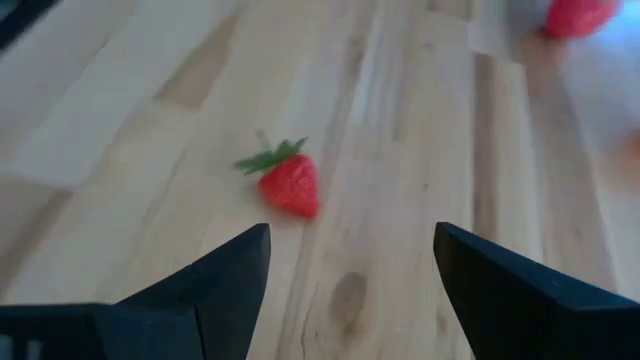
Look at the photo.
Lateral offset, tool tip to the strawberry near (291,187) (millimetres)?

29 mm left

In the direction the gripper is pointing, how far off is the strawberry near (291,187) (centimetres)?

6.0 cm

